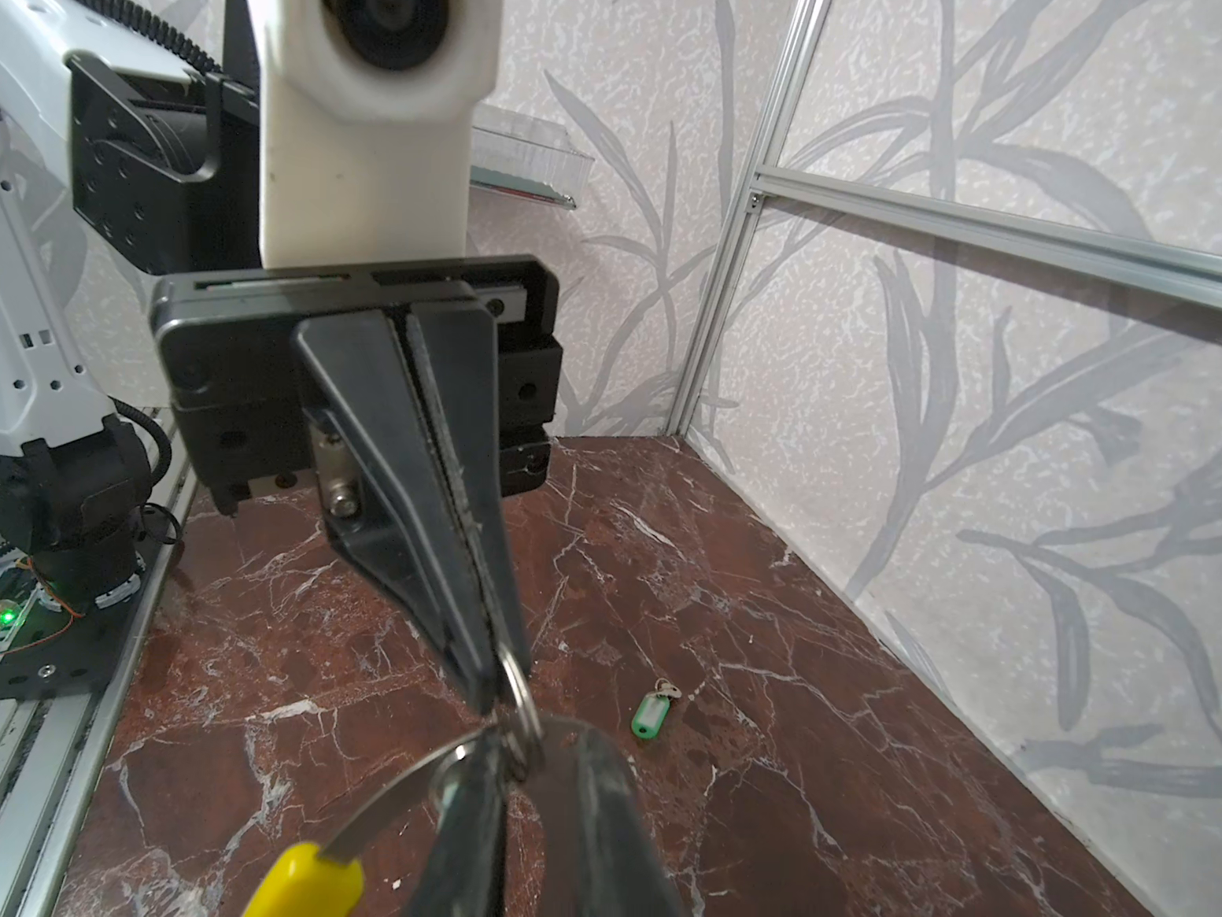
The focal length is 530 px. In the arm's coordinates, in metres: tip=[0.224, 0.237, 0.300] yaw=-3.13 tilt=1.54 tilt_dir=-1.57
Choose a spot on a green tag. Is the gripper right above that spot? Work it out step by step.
Green tag: at (650, 715)
Going straight down, the gripper lands at: (527, 752)
Error right in the picture ≈ 0.155 m
Error up in the picture ≈ 0.235 m
Picture right, in the arm's axes = (cos(yaw), sin(yaw)) = (cos(-3.13), sin(-3.13)) = (-1.000, -0.012)
Picture up, in the arm's axes = (-sin(yaw), cos(yaw)) = (0.012, -1.000)
Move = error right × picture right + error up × picture up = 0.155 × (-1.000, -0.012) + 0.235 × (0.012, -1.000) = (-0.152, -0.237) m
New position = tip + move = (0.224, 0.237) + (-0.152, -0.237) = (0.072, 0.000) m
Length of the move = √((-0.152)² + (-0.237)²) = 0.282 m
Lined up (within 0.02 m)? 0.282 ≥ 0.02, so no
